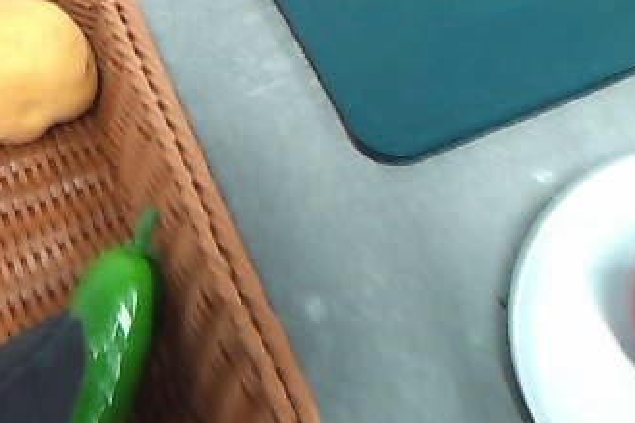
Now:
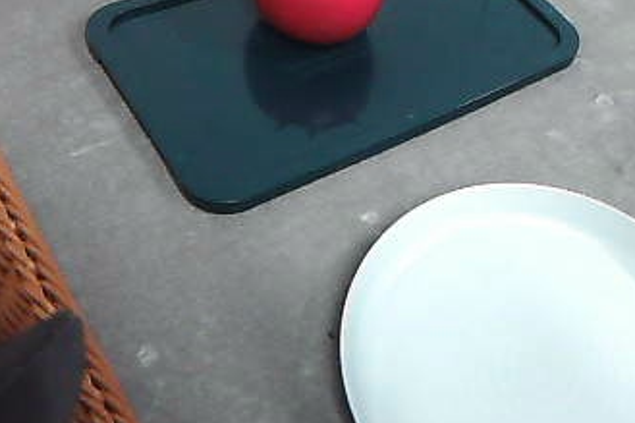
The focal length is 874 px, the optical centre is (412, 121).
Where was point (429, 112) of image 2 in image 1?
[615, 63]
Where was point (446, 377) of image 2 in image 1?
[625, 361]
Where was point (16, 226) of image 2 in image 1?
[192, 178]
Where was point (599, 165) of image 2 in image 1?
out of view
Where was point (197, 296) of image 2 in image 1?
[365, 251]
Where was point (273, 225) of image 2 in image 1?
[443, 179]
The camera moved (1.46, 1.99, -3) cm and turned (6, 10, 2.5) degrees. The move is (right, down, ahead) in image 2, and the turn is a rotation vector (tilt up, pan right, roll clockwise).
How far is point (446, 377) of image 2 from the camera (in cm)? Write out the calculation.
In image 1: (625, 361)
Lens distortion: small
Corrected for the turn = (625, 361) rotated by (-6, -10, -2.5) degrees = (485, 448)
Parallax in y = 448 − 377 = 71 px
Pixels from centre = 448 − 121 = 327 px
Depth = (focal length × move down − pixels from centre × move ahead) ÷ parallax = (874 × 1.99 − 327 × (-3)) ÷ 71 = (1739.26 − (-981)) ÷ 71 = 2720.26 ÷ 71 = 38.3 cm
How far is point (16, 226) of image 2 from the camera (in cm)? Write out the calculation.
In image 1: (192, 178)
Lens distortion: small
Corrected for the turn = (192, 178) rotated by (-6, -10, -2.5) degrees = (21, 292)
Parallax in y = 292 − 226 = 66 px
Pixels from centre = 292 − 121 = 171 px
Depth = (focal length × move down − pixels from centre × move ahead) ÷ parallax = (874 × 1.99 − 171 × (-3)) ÷ 66 = (1739.26 − (-513)) ÷ 66 = 2252.26 ÷ 66 = 34.1 cm
